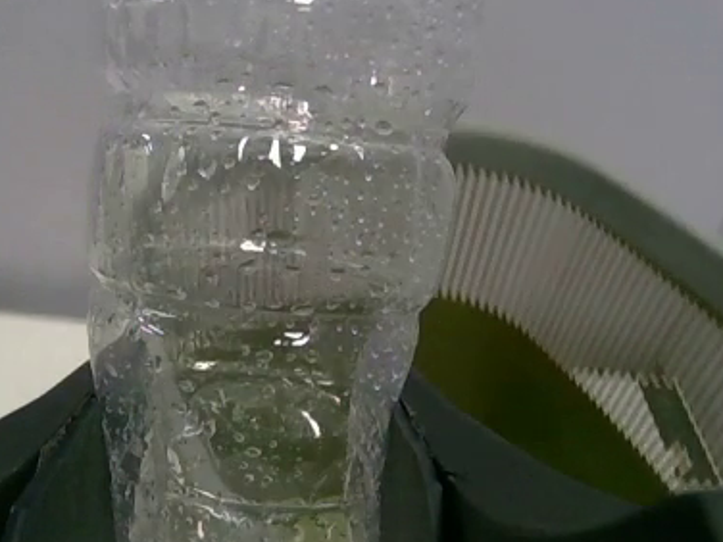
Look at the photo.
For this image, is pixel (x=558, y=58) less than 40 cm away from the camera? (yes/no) no
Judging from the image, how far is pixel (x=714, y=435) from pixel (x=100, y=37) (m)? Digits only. 0.475
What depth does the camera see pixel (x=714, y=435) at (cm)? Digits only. 33.9
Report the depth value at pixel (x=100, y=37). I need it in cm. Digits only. 54.8
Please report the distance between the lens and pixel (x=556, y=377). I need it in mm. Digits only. 427
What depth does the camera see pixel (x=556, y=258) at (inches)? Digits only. 16.3
